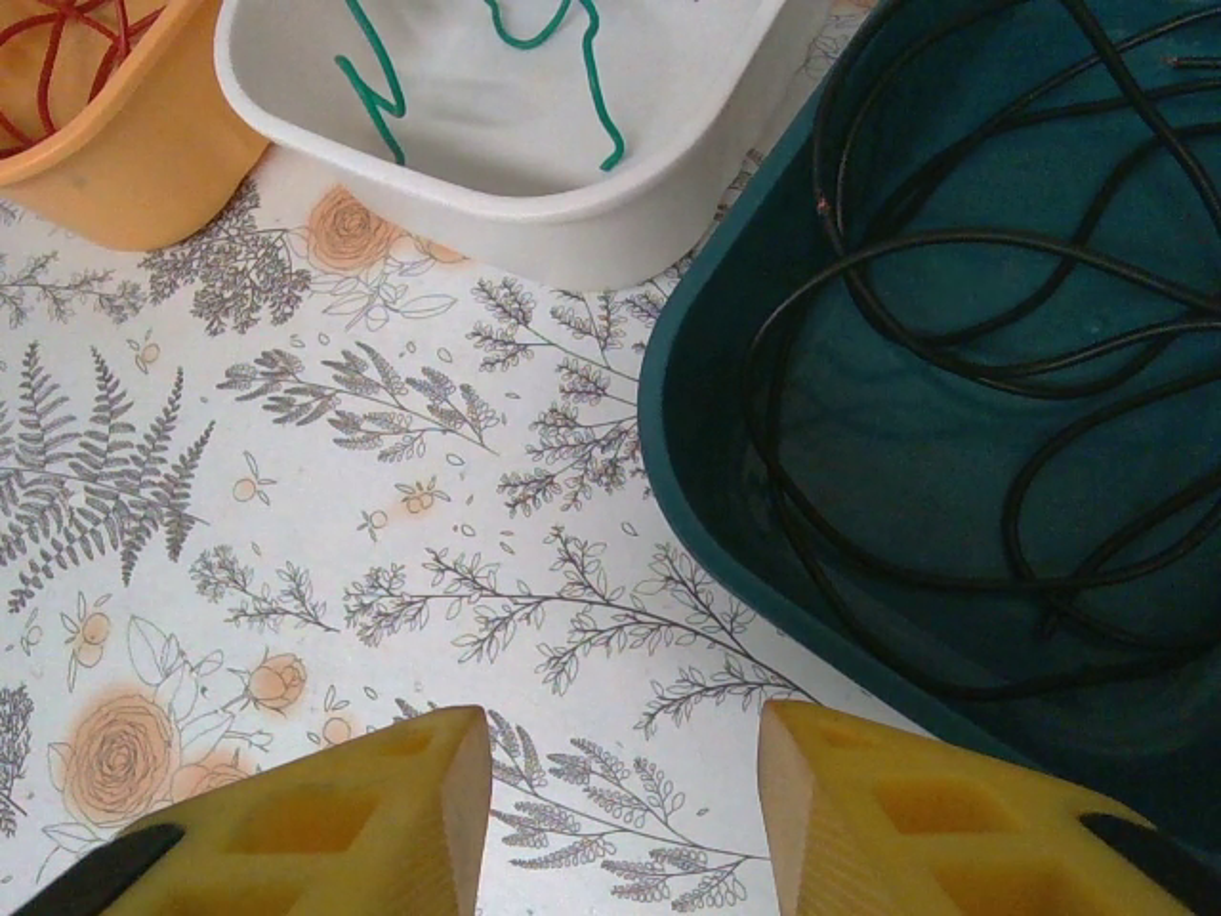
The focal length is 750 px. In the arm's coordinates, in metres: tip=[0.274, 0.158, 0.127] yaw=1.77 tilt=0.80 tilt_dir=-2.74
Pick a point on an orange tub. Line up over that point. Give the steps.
Orange tub: at (145, 161)
Spot straight below the gripper: (710, 727)
Gap right in the image ≈ -0.170 m
Gap up in the image ≈ 0.178 m
Image right, in the arm's axes = (cos(yaw), sin(yaw)) = (cos(1.77), sin(1.77)) = (-0.198, 0.980)
Image up, in the arm's axes = (-sin(yaw), cos(yaw)) = (-0.980, -0.198)
Move = gap right × image right + gap up × image up = -0.170 × (-0.198, 0.980) + 0.178 × (-0.980, -0.198) = (-0.141, -0.202) m
New position = tip + move = (0.274, 0.158) + (-0.141, -0.202) = (0.133, -0.044) m
Length of the move = √((-0.141)² + (-0.202)²) = 0.246 m
Already lined up (within 0.02 m)? 0.246 ≥ 0.02, so no
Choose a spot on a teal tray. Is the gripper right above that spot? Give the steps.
Teal tray: at (909, 453)
Spot straight below the gripper: (710, 727)
Gap right in the image ≈ 0.060 m
Gap up in the image ≈ 0.070 m
Image right, in the arm's axes = (cos(yaw), sin(yaw)) = (cos(1.77), sin(1.77)) = (-0.198, 0.980)
Image up, in the arm's axes = (-sin(yaw), cos(yaw)) = (-0.980, -0.198)
Move = gap right × image right + gap up × image up = 0.060 × (-0.198, 0.980) + 0.070 × (-0.980, -0.198) = (-0.080, 0.045) m
New position = tip + move = (0.274, 0.158) + (-0.080, 0.045) = (0.194, 0.203) m
Length of the move = √((-0.080)² + 0.045²) = 0.092 m
Lined up (within 0.02 m)? 0.092 ≥ 0.02, so no
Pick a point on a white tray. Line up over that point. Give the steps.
White tray: at (472, 104)
Spot straight below the gripper: (710, 727)
Gap right in the image ≈ -0.072 m
Gap up in the image ≈ 0.215 m
Image right, in the arm's axes = (cos(yaw), sin(yaw)) = (cos(1.77), sin(1.77)) = (-0.198, 0.980)
Image up, in the arm's axes = (-sin(yaw), cos(yaw)) = (-0.980, -0.198)
Move = gap right × image right + gap up × image up = -0.072 × (-0.198, 0.980) + 0.215 × (-0.980, -0.198) = (-0.196, -0.113) m
New position = tip + move = (0.274, 0.158) + (-0.196, -0.113) = (0.078, 0.045) m
Length of the move = √((-0.196)² + (-0.113)²) = 0.226 m
Already lined up (within 0.02 m)? 0.226 ≥ 0.02, so no
